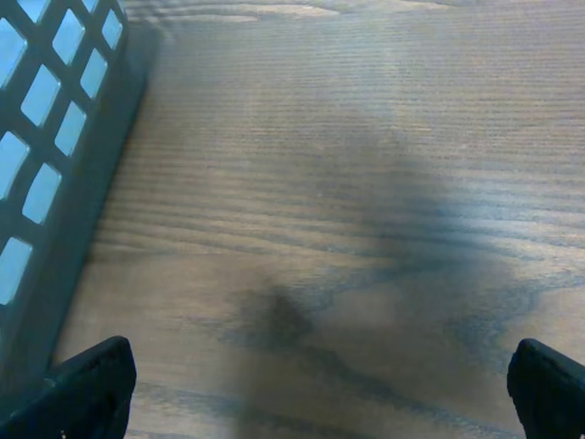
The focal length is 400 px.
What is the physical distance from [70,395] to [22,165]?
124 mm

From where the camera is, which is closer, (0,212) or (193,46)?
(0,212)

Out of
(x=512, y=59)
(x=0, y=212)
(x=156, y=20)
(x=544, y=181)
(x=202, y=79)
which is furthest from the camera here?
(x=156, y=20)

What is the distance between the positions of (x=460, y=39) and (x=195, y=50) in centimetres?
17.4

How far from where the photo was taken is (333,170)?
0.213m

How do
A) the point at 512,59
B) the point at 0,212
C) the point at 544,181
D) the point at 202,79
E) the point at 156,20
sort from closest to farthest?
1. the point at 0,212
2. the point at 544,181
3. the point at 512,59
4. the point at 202,79
5. the point at 156,20

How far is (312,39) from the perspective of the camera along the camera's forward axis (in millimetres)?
260

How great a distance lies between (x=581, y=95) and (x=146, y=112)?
0.256 metres

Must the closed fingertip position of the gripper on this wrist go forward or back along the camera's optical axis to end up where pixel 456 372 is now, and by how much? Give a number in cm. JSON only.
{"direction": "forward", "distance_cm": 6.5}

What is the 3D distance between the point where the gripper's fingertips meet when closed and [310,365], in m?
0.083

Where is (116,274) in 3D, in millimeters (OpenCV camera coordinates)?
(-90, 29, 210)

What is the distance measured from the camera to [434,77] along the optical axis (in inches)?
8.99

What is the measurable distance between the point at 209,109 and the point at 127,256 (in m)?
0.101

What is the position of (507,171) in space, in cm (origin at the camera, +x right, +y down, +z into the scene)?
(10.9, -2.4, 19.4)

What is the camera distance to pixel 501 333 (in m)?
0.162

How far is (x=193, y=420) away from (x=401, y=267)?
0.114 m

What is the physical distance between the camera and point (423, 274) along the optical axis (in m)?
0.180

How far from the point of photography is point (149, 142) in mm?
246

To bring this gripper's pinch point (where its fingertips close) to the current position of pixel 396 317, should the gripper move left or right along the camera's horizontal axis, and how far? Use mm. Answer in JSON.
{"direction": "right", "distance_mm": 41}

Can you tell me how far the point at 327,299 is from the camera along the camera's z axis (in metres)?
0.183

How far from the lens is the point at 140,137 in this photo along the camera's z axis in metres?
0.248

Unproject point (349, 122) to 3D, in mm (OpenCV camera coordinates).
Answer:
(33, -55, 225)

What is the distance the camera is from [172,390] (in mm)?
179

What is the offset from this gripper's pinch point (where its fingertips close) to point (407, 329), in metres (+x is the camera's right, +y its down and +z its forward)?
(0.045, 0.015, 0.076)

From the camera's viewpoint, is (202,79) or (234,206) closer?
(234,206)

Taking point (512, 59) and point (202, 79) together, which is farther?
point (202, 79)

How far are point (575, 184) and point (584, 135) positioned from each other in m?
0.031
